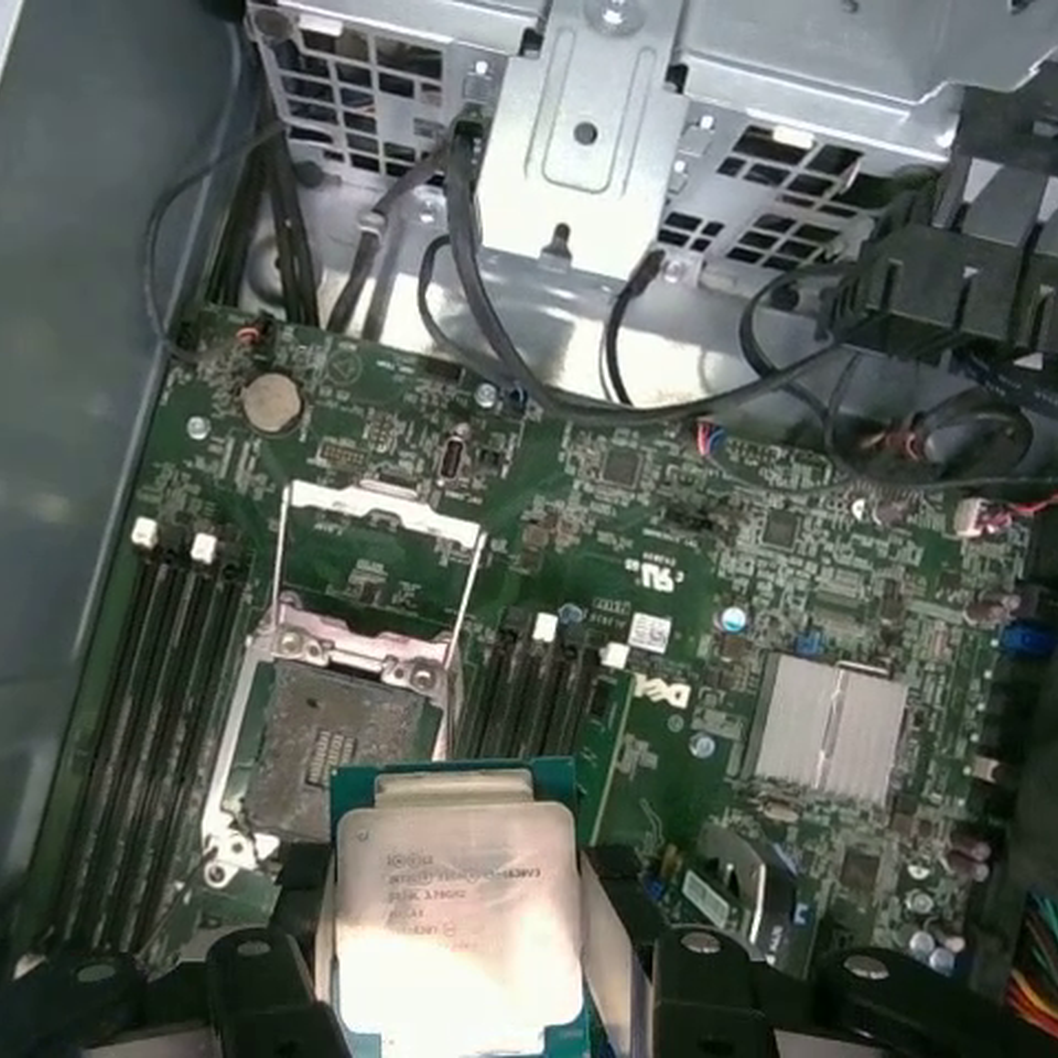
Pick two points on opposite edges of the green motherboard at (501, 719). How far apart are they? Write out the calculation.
Real size: about 30.0 cm
Opposite edges: (98, 623), (956, 829)
Size in pixels = sqrt((956 - 98)^2 + (829 - 623)^2) = 882 px
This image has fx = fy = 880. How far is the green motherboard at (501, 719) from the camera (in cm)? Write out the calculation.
Depth = focal length * real size / size in pixels = 880 * 30.0 / 882 = 29.9 cm
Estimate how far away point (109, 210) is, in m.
0.238
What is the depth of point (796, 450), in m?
0.303
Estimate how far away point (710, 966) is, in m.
0.105
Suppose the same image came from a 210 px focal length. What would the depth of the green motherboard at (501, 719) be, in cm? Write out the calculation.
Depth = focal length * real size / size in pixels = 210 * 30.0 / 882 = 7.1 cm
